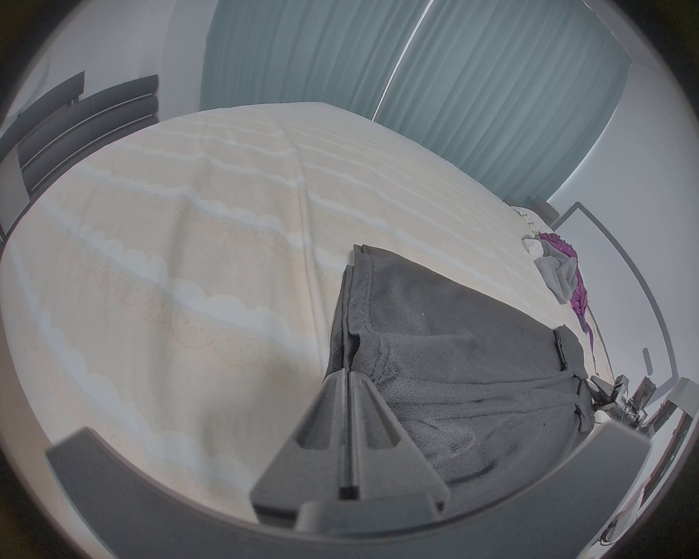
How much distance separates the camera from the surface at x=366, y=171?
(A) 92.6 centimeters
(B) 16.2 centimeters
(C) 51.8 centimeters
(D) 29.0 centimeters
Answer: (D)
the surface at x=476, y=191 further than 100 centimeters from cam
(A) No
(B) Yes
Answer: (A)
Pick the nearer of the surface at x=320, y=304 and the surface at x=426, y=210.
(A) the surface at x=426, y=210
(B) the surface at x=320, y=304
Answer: (B)
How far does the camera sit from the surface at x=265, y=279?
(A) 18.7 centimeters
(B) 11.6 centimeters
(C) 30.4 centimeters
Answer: (B)
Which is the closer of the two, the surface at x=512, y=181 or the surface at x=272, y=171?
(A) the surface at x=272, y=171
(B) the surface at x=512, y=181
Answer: (A)
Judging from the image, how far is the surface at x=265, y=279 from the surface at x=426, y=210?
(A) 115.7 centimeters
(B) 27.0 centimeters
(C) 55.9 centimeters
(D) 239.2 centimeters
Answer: (B)
